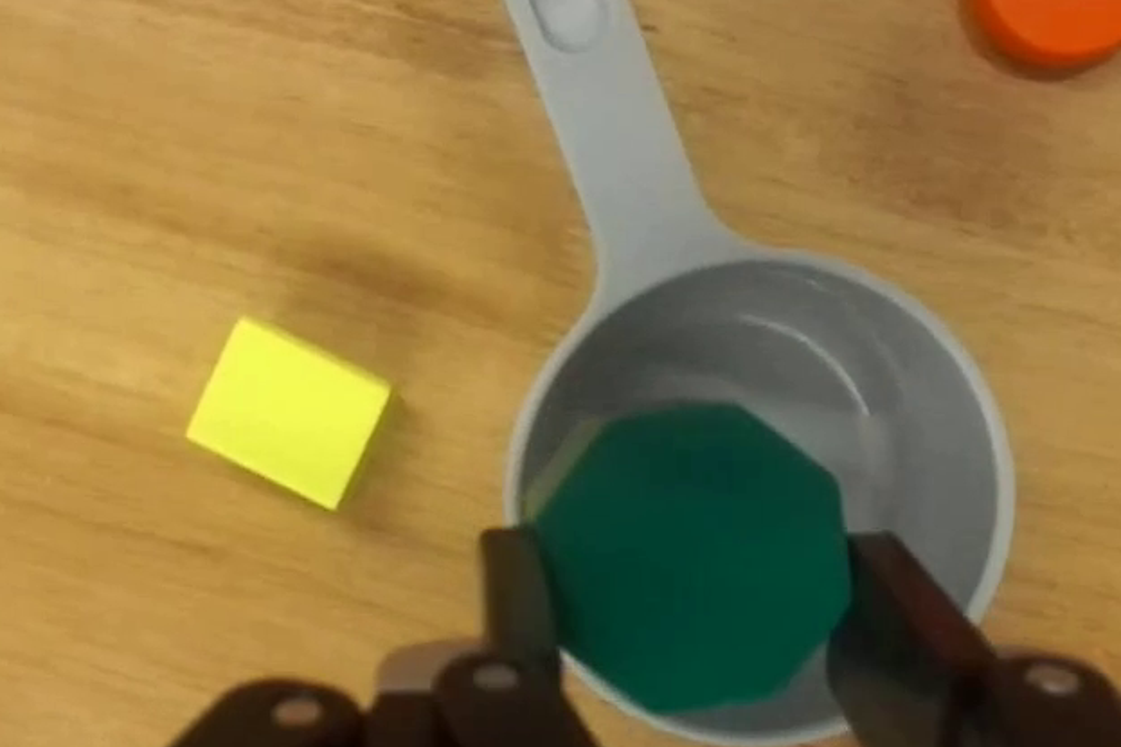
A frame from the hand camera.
If a curtain were drawn across the photo starting from the left edge, would the grey cup be hidden before the centre is?
(A) no
(B) yes
A
If I tell someone standing where the camera is to look right of the grey cup to find the green octagonal block at (688, 512), is that correct advice?
(A) no
(B) yes
A
For a person standing opposite the camera and facing it, which side of the yellow block at (288, 411) is the green octagonal block at (688, 512) on from their point of view, left or right?
(A) right
(B) left
B
